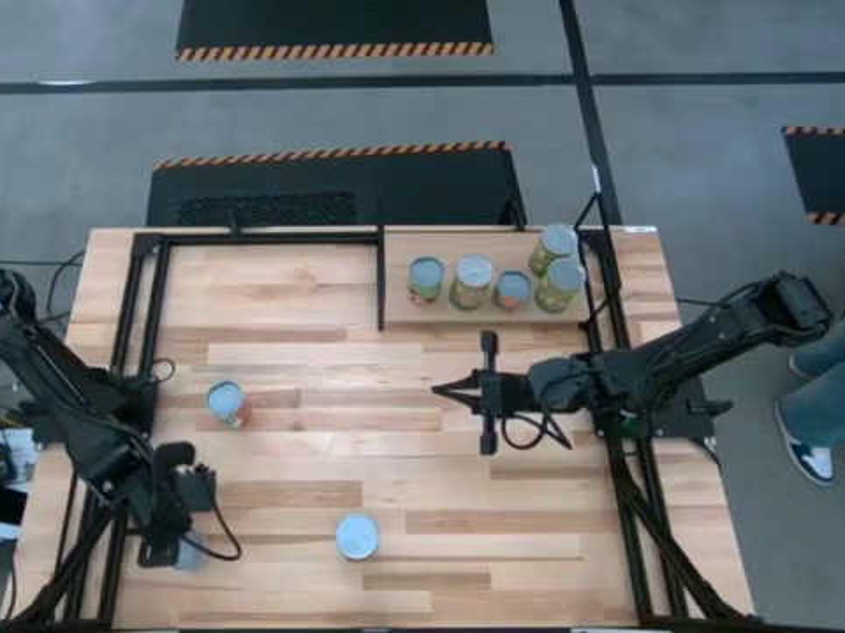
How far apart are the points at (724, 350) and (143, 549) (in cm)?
86.0
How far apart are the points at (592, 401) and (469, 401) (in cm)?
17.0
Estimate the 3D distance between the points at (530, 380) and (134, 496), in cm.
55.0
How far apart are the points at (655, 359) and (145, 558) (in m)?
0.740
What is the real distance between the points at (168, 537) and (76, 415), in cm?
18.9
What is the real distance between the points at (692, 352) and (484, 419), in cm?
28.9
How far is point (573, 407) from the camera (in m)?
0.787
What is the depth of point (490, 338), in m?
0.823
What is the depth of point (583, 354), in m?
0.783
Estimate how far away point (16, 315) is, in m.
0.666
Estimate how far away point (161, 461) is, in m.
0.857
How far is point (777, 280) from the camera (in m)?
0.721
